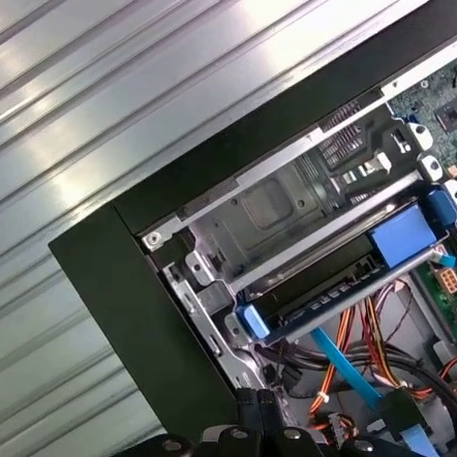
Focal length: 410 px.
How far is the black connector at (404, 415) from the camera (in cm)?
14.8
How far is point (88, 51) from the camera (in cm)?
34.9
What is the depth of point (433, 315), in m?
0.346
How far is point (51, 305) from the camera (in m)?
0.362
